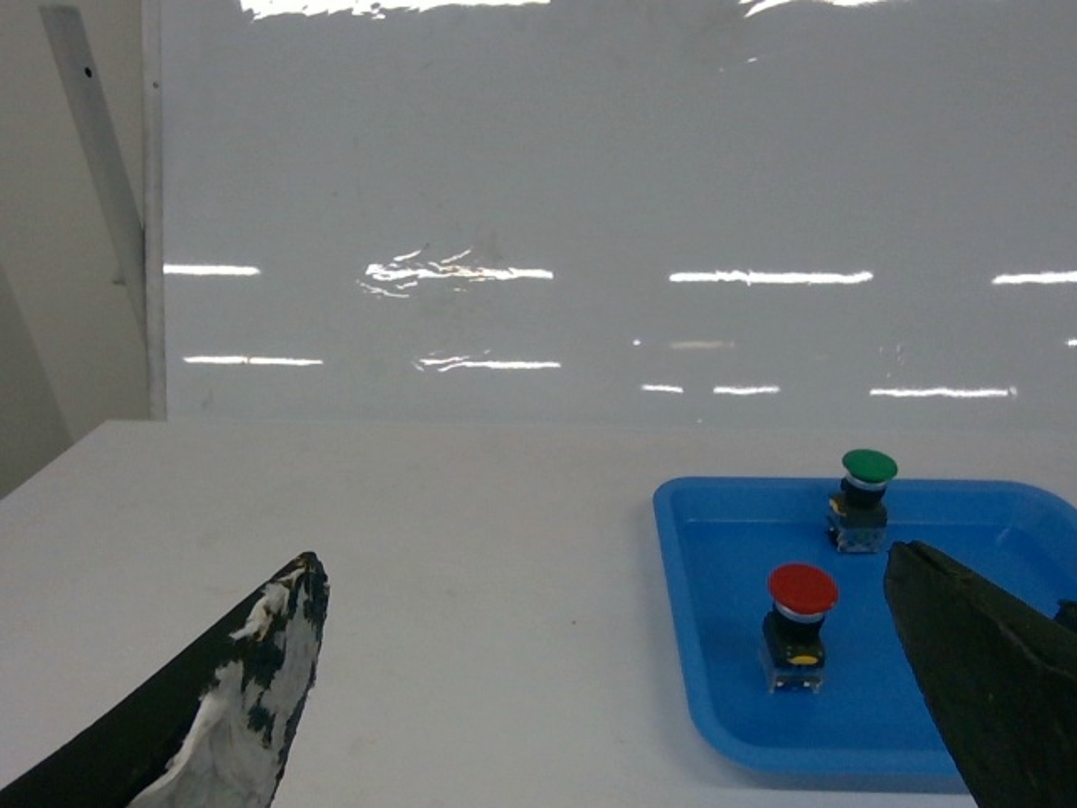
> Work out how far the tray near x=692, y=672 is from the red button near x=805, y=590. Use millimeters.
81 millimeters.
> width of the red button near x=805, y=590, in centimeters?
3.7 centimeters.
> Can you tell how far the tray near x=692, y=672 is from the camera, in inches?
15.5 inches.
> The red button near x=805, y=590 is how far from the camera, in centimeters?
38.6 centimeters.
